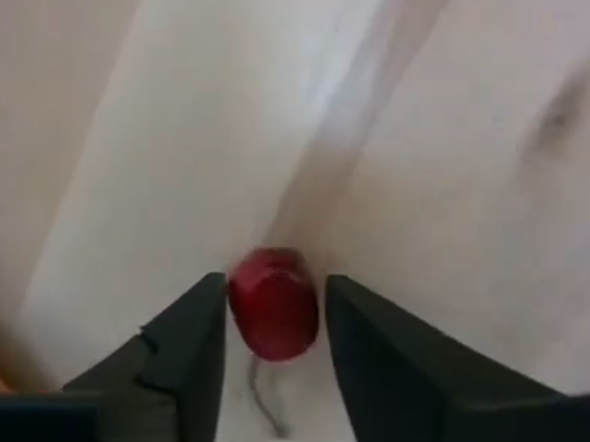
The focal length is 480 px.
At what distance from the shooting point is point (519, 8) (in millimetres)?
106

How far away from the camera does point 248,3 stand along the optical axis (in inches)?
3.79

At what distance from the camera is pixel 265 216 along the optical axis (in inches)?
4.32

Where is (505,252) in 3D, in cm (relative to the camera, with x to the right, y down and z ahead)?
(4.9, 0.7, 12.2)

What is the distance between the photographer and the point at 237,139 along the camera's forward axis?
104 mm

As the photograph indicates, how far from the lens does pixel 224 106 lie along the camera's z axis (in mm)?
101

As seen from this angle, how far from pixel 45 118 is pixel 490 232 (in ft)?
0.341

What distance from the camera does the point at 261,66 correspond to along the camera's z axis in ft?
0.329

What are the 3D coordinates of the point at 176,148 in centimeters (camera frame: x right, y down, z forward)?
(-2.6, -1.6, 10.2)

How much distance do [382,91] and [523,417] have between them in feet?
0.242

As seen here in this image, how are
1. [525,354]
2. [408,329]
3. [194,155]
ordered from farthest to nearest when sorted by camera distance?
[525,354] → [194,155] → [408,329]

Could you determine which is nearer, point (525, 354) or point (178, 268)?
point (178, 268)

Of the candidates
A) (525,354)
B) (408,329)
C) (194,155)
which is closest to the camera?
(408,329)

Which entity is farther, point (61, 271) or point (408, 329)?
point (61, 271)

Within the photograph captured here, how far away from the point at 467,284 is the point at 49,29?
11.0cm

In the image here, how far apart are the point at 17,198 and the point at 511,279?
11.7 cm

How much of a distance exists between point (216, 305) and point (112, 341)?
0.138 ft

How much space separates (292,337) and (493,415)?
5.5cm

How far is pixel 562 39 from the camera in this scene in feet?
0.358

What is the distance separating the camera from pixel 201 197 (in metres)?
0.106

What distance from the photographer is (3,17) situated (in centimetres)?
8.9

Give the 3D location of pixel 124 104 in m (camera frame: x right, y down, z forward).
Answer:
(-0.036, -0.025, 0.098)

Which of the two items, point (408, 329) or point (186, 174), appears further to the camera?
point (186, 174)
